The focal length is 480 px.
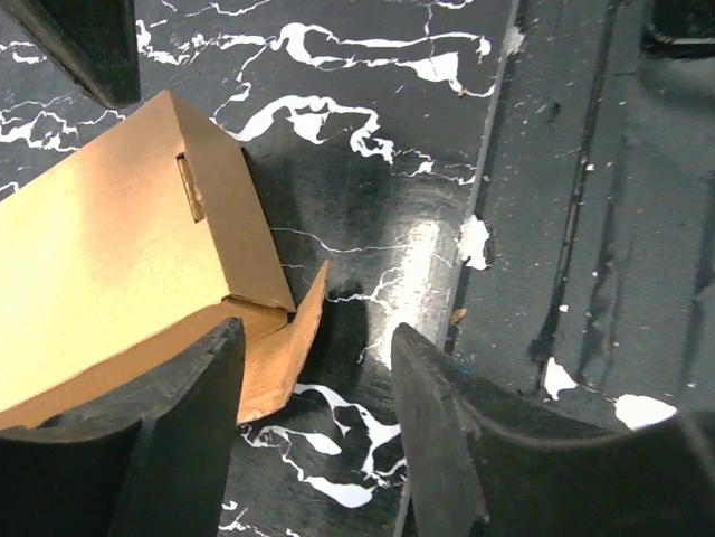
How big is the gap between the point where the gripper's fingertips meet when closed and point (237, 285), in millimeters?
35

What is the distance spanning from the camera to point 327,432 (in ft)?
0.626

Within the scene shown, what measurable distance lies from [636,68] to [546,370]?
0.391ft

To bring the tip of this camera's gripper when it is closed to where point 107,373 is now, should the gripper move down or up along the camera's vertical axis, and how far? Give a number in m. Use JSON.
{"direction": "down", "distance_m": 0.020}

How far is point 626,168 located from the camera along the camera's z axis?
183mm

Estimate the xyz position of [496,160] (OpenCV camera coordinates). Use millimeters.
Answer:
(55, -43, 197)

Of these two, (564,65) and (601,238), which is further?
(564,65)

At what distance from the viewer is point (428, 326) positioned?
18.9cm

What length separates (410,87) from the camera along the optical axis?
0.213m

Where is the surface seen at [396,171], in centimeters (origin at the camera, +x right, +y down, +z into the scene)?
(1.6, -4.1, 20.6)

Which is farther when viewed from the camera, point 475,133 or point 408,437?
point 475,133

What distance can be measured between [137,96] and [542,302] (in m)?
0.156

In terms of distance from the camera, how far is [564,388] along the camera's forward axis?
0.173 m

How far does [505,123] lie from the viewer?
7.86 inches

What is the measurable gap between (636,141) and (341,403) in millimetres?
148

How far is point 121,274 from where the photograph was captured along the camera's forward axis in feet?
0.566

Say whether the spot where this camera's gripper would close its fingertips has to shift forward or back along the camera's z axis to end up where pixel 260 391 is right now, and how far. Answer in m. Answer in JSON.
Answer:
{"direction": "forward", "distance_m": 0.036}

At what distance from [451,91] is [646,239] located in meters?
0.095

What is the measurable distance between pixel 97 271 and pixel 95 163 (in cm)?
4.6

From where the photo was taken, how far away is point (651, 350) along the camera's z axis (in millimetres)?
168

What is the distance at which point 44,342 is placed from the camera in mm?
177

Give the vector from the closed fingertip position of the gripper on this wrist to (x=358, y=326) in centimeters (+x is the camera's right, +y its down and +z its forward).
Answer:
(1.3, 0.4, 4.8)

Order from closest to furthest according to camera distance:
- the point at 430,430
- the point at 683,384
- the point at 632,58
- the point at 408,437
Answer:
the point at 430,430 → the point at 408,437 → the point at 683,384 → the point at 632,58

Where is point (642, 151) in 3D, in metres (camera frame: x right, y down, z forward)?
(0.104, -0.043, 0.183)

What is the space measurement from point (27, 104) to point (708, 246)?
0.362m

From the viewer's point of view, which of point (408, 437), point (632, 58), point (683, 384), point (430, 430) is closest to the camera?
point (430, 430)

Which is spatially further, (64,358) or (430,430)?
(64,358)
